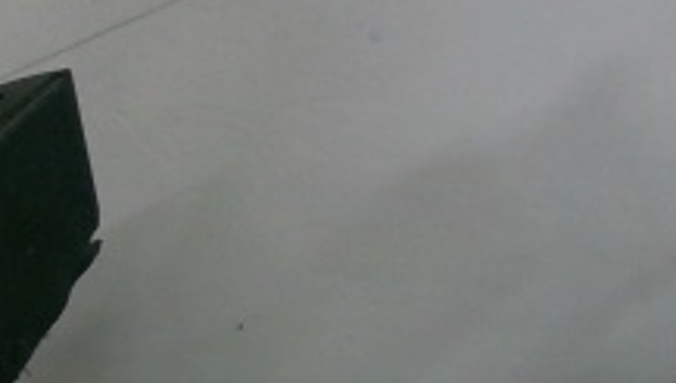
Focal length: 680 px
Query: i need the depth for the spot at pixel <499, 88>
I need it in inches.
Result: about 5.3in
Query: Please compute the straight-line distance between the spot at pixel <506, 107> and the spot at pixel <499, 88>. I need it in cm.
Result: about 0.4cm
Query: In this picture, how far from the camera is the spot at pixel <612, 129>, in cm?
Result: about 13.2cm
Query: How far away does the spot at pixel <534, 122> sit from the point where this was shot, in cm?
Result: about 13.2cm
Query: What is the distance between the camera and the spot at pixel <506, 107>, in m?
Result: about 0.132m
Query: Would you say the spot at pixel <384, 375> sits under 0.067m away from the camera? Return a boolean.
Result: false
